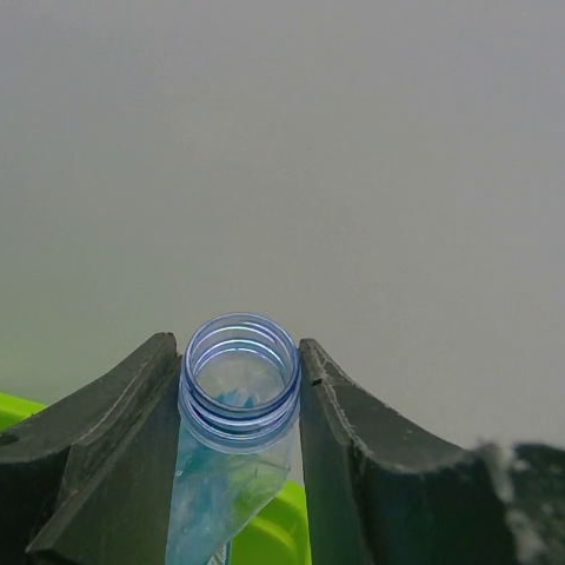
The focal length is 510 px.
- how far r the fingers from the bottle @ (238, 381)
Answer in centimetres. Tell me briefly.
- The bottle @ (238, 381) is located 1.8 cm from the end effector's fingertips.
